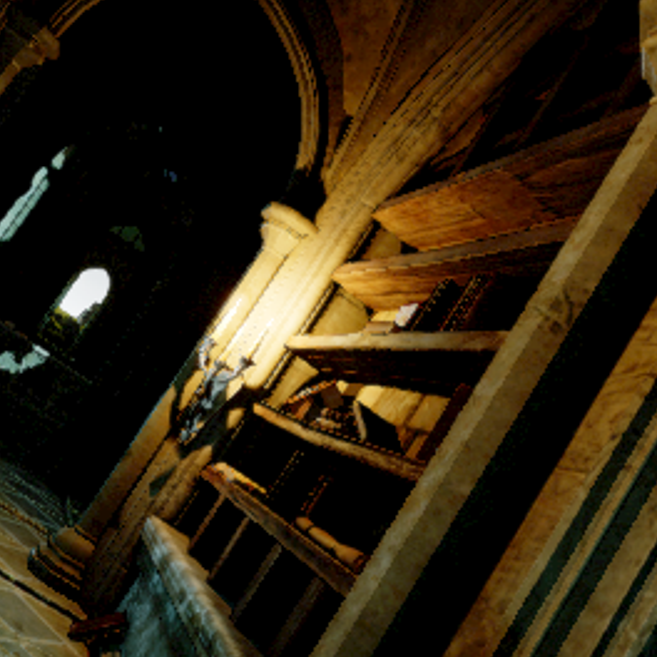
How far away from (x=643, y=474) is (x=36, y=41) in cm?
500

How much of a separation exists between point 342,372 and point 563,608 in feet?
11.6

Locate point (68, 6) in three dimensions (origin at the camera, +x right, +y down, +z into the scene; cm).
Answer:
(-189, -233, 552)

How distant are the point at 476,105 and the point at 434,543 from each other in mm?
4299

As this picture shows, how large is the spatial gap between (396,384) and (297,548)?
145 centimetres

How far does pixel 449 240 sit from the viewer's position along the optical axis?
18.2 ft

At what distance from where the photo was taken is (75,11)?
221 inches

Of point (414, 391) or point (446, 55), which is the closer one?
point (414, 391)

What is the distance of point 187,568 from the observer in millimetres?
4256

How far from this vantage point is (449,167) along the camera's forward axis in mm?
5652

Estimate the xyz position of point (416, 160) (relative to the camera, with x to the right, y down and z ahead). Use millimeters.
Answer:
(583, -1199, 5893)

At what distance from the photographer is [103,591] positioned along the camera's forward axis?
531 cm

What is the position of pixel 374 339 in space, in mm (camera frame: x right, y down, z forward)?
(211, 62, 4329)

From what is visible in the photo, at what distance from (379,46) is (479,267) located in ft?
9.41

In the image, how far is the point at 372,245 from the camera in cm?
596

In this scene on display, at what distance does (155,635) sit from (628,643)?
128 inches

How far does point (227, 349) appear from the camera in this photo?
218 inches

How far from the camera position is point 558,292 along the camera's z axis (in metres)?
2.15

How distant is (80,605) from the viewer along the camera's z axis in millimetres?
5336
